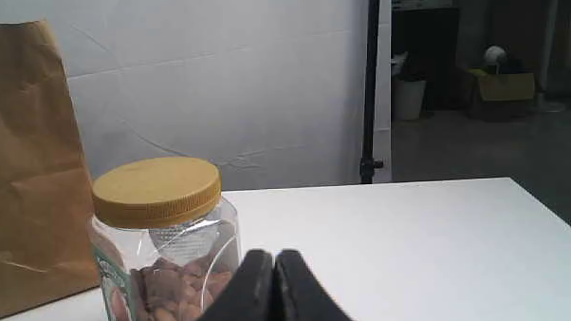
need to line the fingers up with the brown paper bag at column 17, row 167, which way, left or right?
Left.

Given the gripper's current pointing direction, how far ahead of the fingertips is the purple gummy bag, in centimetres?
Not found.

